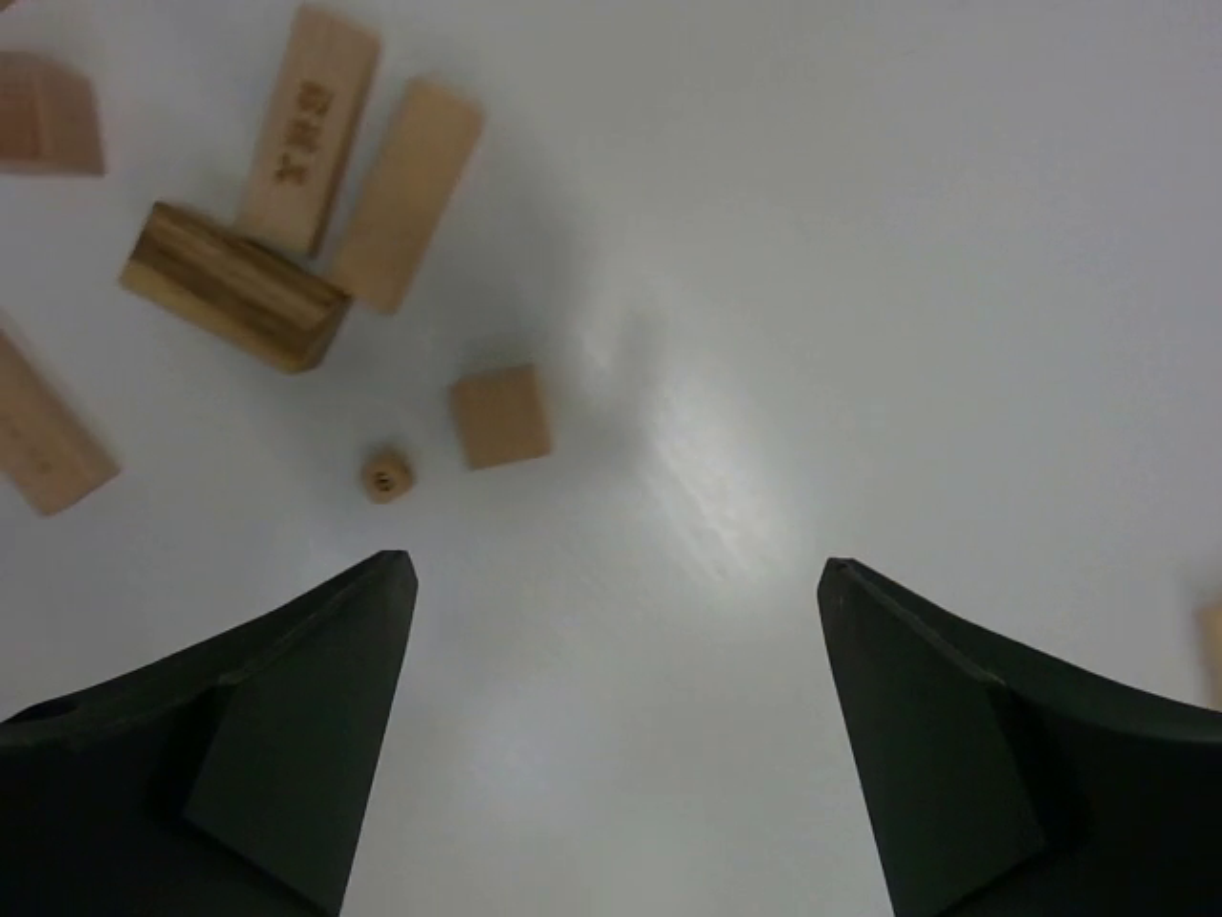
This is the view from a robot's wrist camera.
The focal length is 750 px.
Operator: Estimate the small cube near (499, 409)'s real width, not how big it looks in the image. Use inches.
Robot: Around 1.2 inches
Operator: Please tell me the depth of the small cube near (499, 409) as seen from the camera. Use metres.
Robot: Around 0.255 metres
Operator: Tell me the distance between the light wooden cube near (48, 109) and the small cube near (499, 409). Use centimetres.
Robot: Around 16.1 centimetres
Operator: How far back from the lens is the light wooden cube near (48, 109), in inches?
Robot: Around 8.8 inches
